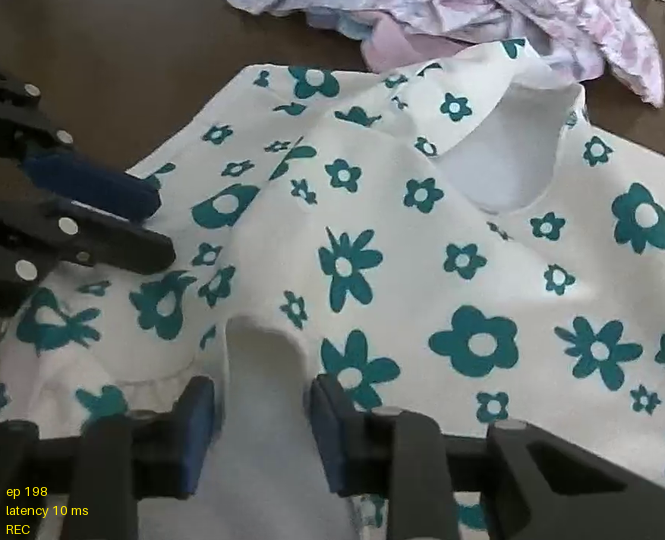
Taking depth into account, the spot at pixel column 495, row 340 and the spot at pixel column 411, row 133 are 10 centimetres apart.
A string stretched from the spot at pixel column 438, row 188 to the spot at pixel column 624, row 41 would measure 20 centimetres.
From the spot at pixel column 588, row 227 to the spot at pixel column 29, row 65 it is 39 centimetres.
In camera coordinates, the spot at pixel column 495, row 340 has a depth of 19 centimetres.
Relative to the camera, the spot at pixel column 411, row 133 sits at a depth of 24 centimetres.
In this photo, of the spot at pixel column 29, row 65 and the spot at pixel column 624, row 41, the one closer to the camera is the spot at pixel column 624, row 41.
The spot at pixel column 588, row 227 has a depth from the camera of 21 centimetres.
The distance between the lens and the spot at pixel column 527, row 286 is 20 centimetres.
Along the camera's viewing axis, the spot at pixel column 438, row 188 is 22 centimetres out.
